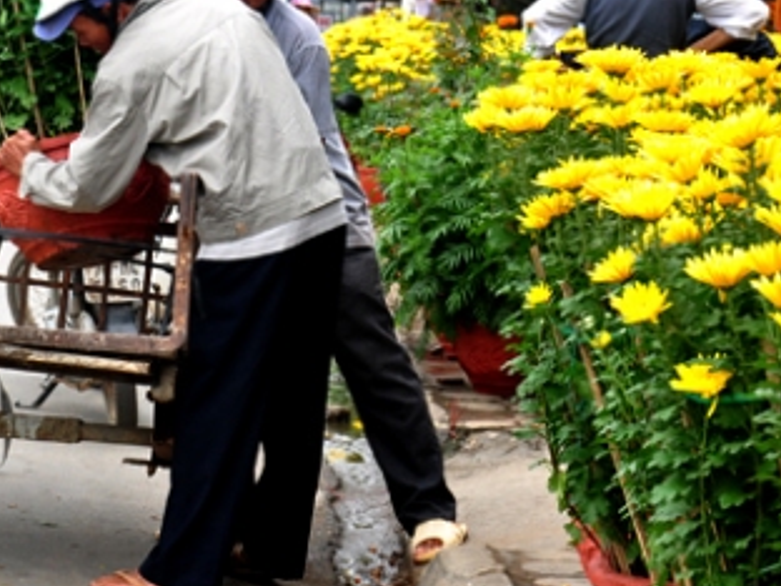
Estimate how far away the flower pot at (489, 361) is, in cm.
825.0
